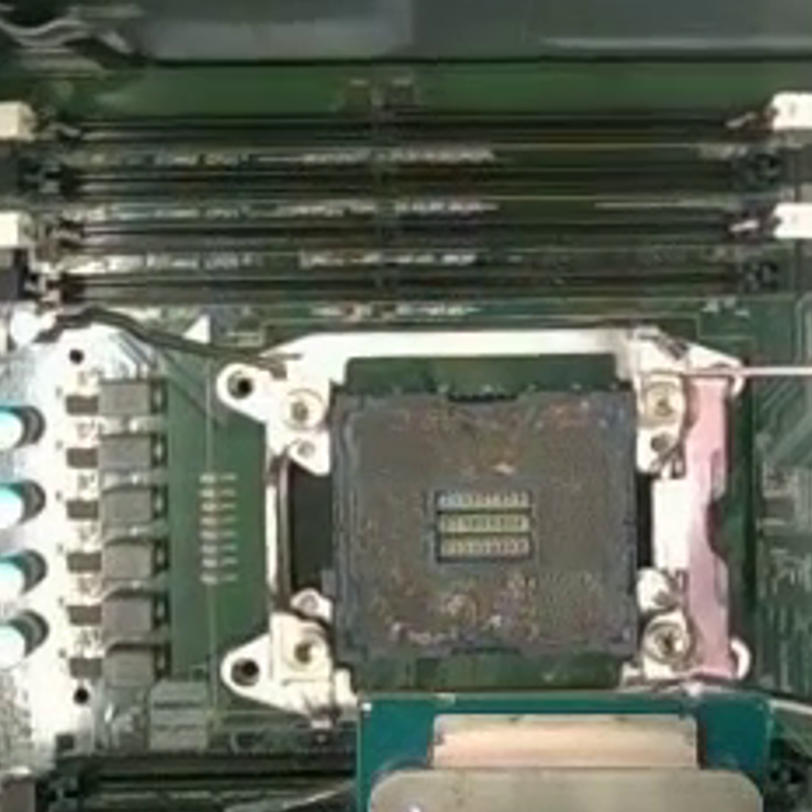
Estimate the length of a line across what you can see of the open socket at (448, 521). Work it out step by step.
Actual size ≈ 8.7 cm
Edge pixels: (267, 526), (711, 515)
Size in the image = √((711 − 267)² + (526 − 515)²) = 444 px
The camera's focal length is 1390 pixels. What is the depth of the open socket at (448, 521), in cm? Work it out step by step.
Depth = focal length × actual size ÷ size in the image = 1390 × 8.7 ÷ 444 = 27.2 cm
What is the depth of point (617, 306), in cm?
27.8
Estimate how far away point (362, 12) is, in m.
0.25
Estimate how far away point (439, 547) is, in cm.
27.4
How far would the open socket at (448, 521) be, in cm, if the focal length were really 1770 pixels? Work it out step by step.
Depth = focal length × actual size ÷ size in the image = 1770 × 8.7 ÷ 444 = 34.7 cm
